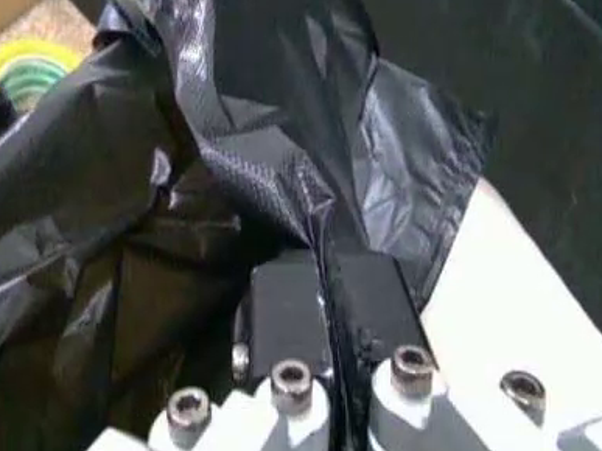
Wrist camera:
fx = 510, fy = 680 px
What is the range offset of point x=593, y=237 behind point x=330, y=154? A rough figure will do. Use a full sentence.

Taking point x=330, y=154 as the reference, point x=593, y=237 is farther away by 24 centimetres.

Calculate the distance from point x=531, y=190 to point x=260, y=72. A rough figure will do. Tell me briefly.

Between point x=531, y=190 and point x=260, y=72, the distance is 31 centimetres.

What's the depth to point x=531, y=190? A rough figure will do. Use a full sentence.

From where the picture was taken, point x=531, y=190 is about 40 centimetres away.

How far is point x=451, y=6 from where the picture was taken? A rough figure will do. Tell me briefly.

Point x=451, y=6 is at a depth of 37 centimetres.

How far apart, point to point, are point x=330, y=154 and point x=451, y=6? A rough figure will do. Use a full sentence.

Taking depth into account, point x=330, y=154 and point x=451, y=6 are 27 centimetres apart.

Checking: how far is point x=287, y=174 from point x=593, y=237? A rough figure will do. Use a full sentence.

The real-world distance between point x=287, y=174 and point x=593, y=237 is approximately 33 centimetres.

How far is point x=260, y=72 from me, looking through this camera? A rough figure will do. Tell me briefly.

The camera is separated from point x=260, y=72 by 15 centimetres.

